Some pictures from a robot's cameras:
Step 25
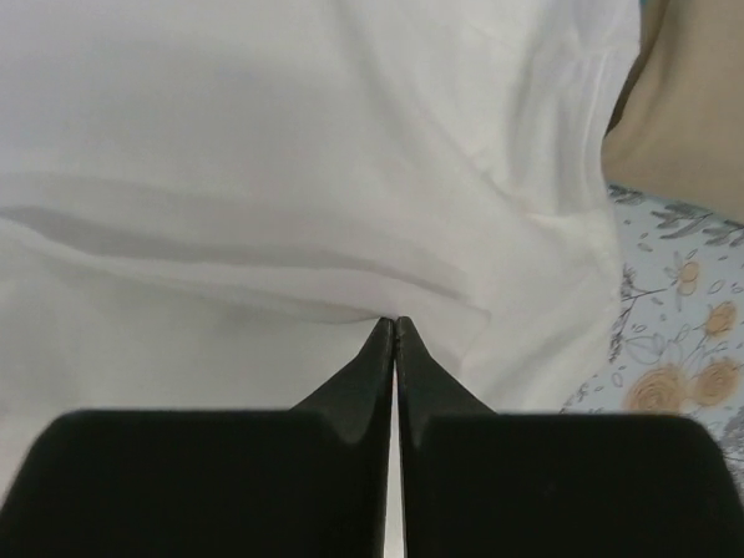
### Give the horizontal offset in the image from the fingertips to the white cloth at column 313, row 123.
Should be 30 millimetres left.

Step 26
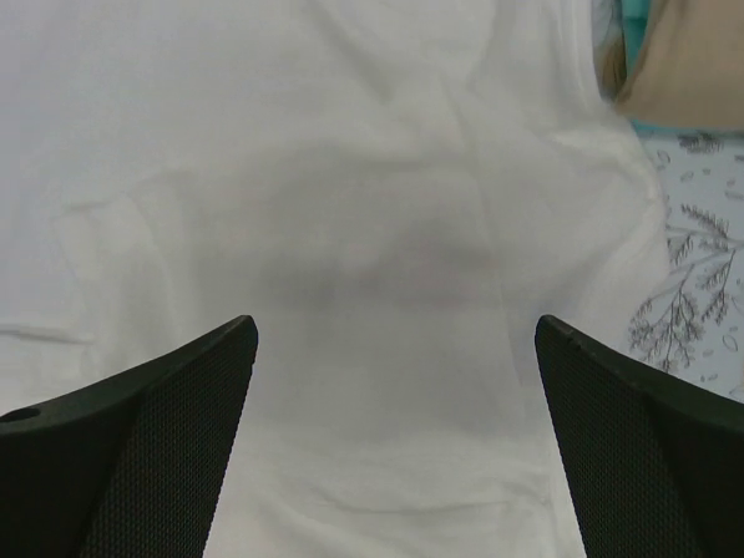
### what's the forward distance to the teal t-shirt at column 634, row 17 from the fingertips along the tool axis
Approx. 123 millimetres.

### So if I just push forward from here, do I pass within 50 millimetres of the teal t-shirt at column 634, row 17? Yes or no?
no

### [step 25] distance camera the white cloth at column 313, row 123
Maybe 176 millimetres.

